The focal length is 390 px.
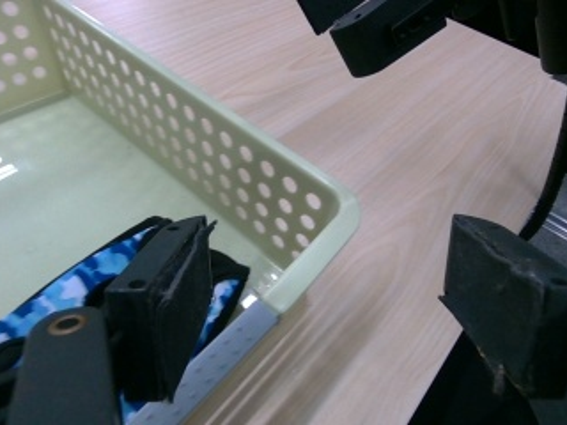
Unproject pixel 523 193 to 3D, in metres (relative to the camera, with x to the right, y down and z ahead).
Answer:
(0.200, -0.015, 0.310)

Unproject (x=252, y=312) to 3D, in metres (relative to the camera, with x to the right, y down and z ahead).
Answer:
(-0.011, 0.035, 0.134)

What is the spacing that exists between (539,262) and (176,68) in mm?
369

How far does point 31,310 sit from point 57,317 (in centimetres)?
14.8

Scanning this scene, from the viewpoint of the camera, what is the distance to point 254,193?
218 mm

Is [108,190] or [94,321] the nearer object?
[94,321]

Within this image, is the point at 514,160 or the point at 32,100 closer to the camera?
the point at 32,100

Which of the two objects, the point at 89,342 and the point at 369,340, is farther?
the point at 369,340

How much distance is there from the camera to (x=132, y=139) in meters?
0.29

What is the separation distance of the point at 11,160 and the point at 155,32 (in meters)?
0.21

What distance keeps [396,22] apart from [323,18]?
0.07m

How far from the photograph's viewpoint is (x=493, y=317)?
77 millimetres

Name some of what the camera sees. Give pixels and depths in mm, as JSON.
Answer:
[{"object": "glove", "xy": [57, 293], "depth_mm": 193}]

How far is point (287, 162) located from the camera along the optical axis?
0.18m

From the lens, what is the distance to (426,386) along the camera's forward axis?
0.669 feet

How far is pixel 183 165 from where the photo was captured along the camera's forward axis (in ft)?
0.85

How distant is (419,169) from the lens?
316 mm

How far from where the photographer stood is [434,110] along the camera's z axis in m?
0.37
